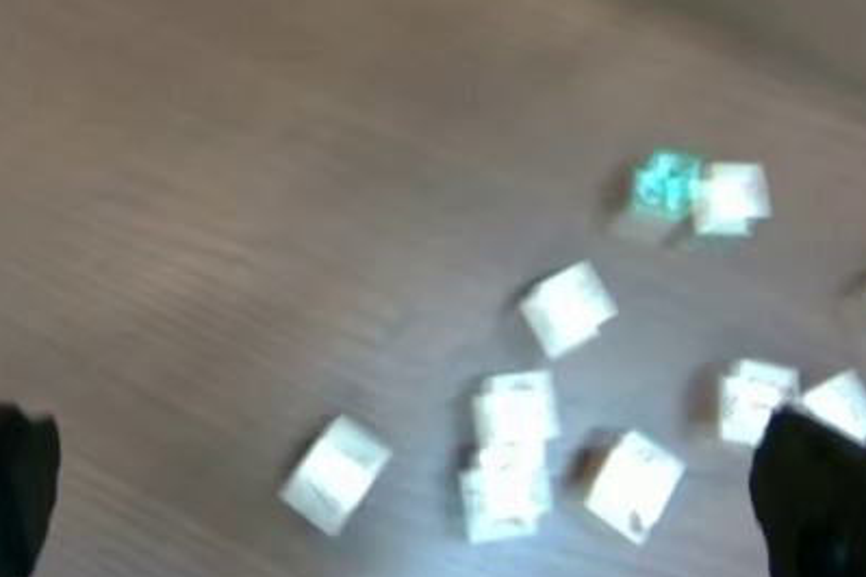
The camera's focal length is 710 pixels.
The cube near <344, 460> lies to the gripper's left.
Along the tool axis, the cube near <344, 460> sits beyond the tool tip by 159 mm.
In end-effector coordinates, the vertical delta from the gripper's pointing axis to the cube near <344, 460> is 169 mm down.
